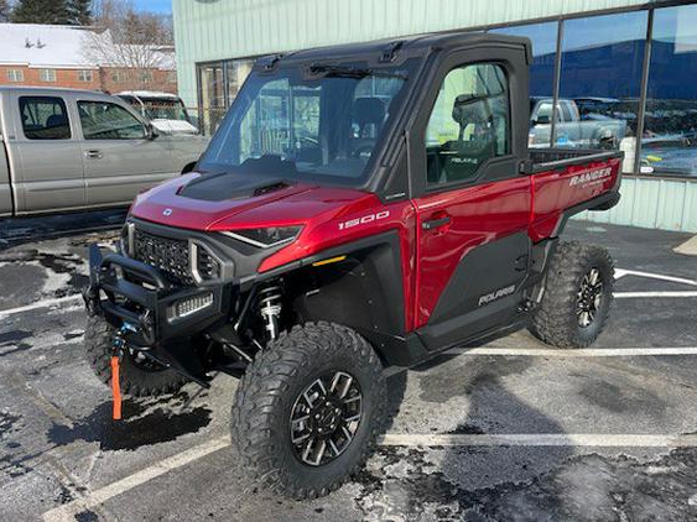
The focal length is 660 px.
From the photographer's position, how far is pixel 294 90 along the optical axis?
13.1 ft

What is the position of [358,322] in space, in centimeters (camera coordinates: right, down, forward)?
(5, 34, 361)

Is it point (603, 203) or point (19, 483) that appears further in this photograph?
point (603, 203)

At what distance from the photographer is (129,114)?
9.26 m

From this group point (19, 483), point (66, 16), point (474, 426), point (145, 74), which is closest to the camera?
point (19, 483)

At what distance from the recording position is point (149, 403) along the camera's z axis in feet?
14.0

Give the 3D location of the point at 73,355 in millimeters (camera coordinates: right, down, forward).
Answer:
(-2159, 744, 5112)

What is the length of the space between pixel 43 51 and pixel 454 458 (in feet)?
230

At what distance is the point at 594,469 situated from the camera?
352cm

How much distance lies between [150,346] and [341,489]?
119cm

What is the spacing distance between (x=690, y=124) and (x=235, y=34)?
11421 mm

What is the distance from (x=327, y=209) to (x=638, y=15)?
28.9 ft

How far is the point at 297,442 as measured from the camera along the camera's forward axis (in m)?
3.17

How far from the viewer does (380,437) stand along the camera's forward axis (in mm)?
3822

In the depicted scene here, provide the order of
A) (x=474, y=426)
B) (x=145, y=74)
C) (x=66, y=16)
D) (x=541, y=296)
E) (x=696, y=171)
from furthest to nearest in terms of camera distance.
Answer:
(x=66, y=16), (x=145, y=74), (x=696, y=171), (x=541, y=296), (x=474, y=426)

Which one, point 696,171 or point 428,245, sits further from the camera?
point 696,171

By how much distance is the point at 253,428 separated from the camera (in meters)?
2.99

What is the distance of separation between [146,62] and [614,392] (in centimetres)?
5308

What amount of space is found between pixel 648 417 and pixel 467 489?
149 cm

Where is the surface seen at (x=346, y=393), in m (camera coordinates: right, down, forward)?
(-0.01, 0.67, 3.33)

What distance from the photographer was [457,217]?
3700 millimetres

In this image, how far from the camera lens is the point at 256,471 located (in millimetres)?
3016
